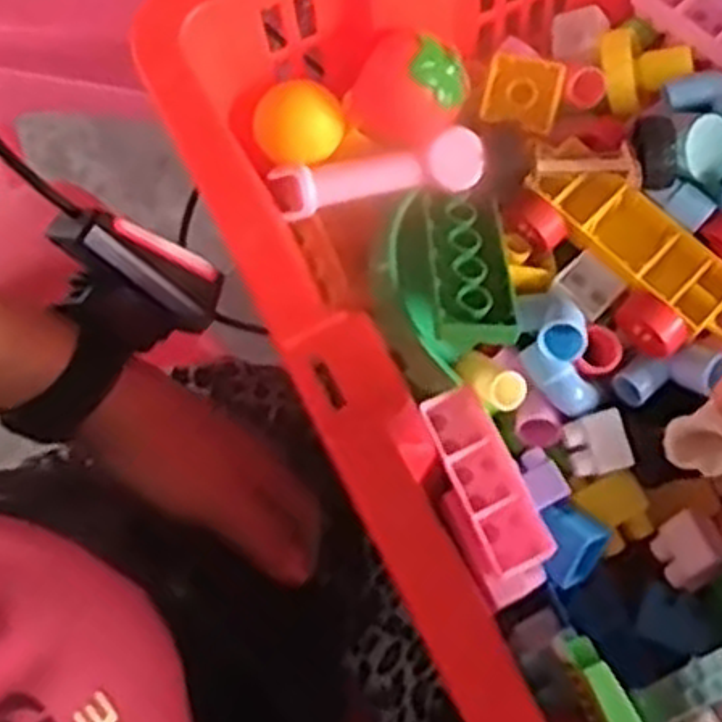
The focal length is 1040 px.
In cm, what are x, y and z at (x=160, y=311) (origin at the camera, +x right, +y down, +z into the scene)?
(-8.0, -2.2, 42.2)

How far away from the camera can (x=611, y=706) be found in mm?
361

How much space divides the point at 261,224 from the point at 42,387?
0.119 metres

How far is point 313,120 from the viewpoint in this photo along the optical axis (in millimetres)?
420

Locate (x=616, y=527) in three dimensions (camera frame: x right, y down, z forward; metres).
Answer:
(0.105, 0.065, 0.444)

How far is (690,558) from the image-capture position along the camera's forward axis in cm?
43.1

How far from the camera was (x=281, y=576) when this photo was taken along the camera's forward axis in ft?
1.474

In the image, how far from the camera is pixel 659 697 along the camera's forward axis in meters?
0.377

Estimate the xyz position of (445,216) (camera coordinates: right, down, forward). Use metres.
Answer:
(0.036, -0.061, 0.431)

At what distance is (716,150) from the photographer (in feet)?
1.419

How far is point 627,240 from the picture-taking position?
43.8 cm

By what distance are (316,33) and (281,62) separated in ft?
0.064

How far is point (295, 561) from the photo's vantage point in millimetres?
453

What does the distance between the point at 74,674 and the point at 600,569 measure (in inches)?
9.39

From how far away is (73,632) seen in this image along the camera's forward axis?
0.295 meters

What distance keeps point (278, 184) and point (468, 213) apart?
80mm
